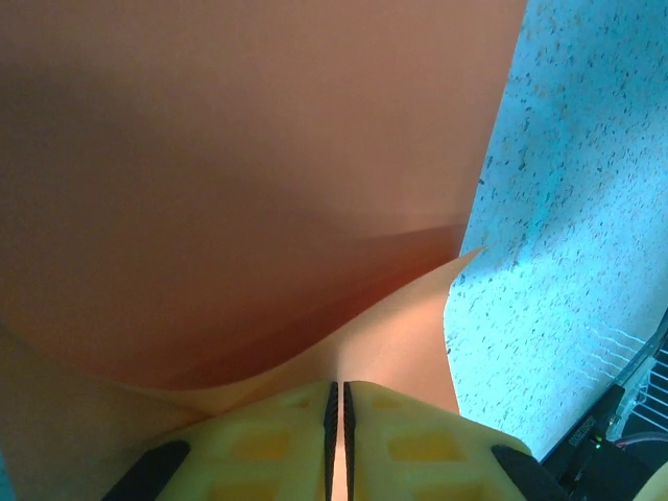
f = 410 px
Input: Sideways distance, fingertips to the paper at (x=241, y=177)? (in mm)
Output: 15 mm left or so.
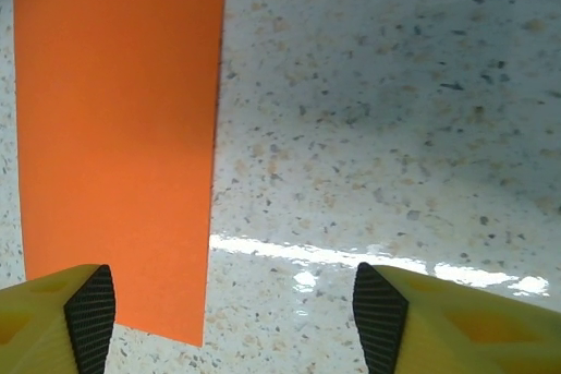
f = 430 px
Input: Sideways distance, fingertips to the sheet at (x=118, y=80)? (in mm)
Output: 44 mm left or so.
